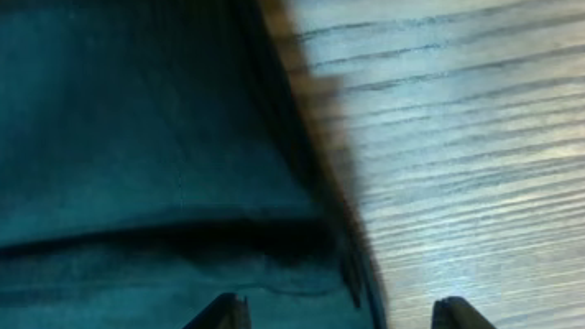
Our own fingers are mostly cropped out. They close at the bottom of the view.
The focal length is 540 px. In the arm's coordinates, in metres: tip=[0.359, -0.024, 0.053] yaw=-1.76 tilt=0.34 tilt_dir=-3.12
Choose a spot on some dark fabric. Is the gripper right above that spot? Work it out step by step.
Dark fabric: pixel (71, 181)
Going straight down, the gripper lands at: (323, 106)
Offset right in the picture ≈ -0.071 m
Offset up in the picture ≈ -0.023 m
Picture right, in the arm's axes = (cos(yaw), sin(yaw)) = (cos(-1.76), sin(-1.76)) = (-0.188, -0.982)
Picture up, in the arm's axes = (-sin(yaw), cos(yaw)) = (0.982, -0.188)
Move = offset right * picture right + offset up * picture up = -0.071 * (-0.188, -0.982) + (-0.023) * (0.982, -0.188) = (-0.009, 0.074) m
Target = tip + move = (0.359, -0.024) + (-0.009, 0.074) = (0.350, 0.050) m
Distance to move = sqrt((-0.009)^2 + 0.074^2) = 0.075 m
Lined up (within 0.02 m)? 0.075 >= 0.02, so no
